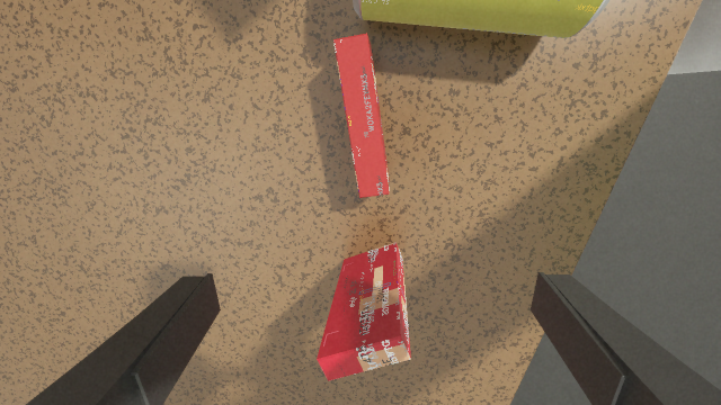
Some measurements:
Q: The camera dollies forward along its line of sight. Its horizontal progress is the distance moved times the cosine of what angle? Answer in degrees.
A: 72°.
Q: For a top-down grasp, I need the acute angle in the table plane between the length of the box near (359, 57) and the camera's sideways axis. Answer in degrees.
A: 81°.
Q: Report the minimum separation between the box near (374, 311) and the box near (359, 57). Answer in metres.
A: 0.050 meters.
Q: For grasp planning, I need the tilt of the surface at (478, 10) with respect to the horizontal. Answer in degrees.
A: 59°.
